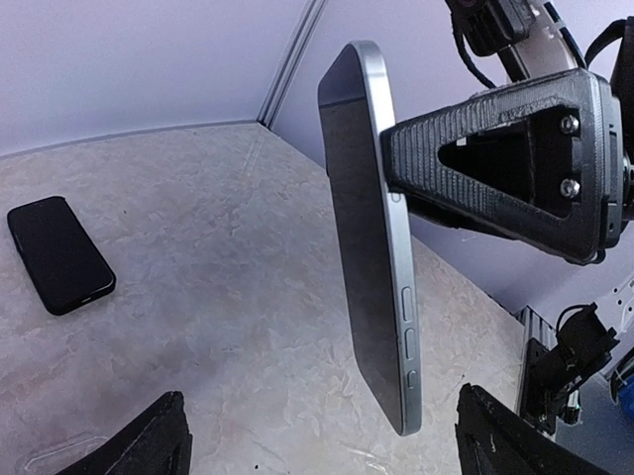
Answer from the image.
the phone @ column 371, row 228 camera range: 0.114 m
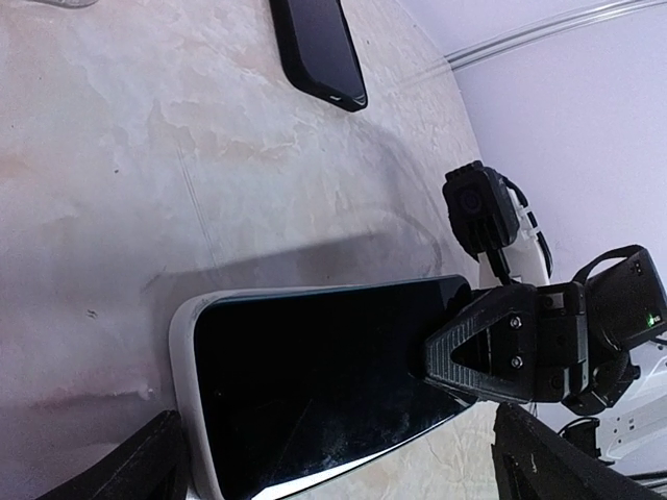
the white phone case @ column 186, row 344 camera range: 0.097 m
